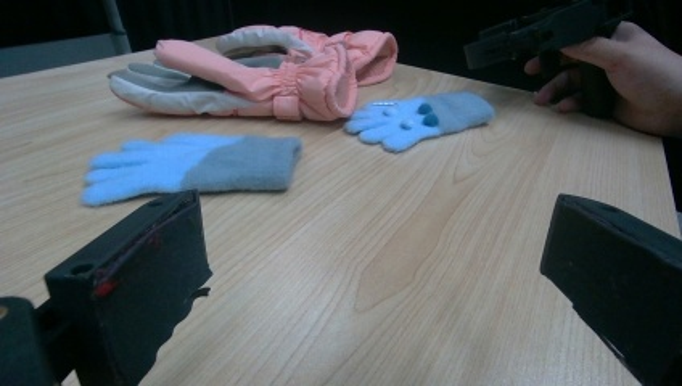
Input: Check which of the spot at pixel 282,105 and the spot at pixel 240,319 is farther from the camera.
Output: the spot at pixel 282,105
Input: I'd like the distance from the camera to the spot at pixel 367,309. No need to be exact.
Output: 15 cm
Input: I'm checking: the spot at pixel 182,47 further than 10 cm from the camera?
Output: yep
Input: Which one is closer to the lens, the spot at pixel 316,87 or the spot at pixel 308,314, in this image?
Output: the spot at pixel 308,314
